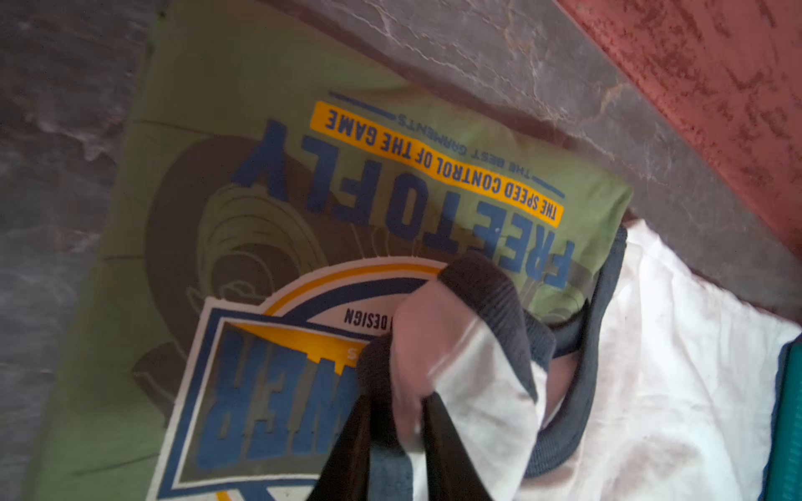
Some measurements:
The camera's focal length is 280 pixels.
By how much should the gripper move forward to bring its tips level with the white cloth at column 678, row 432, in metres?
0.112 metres
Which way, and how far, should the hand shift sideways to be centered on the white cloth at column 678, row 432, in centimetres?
Right by 28.7 centimetres
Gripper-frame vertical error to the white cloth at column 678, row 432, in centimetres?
Down by 19.6 centimetres
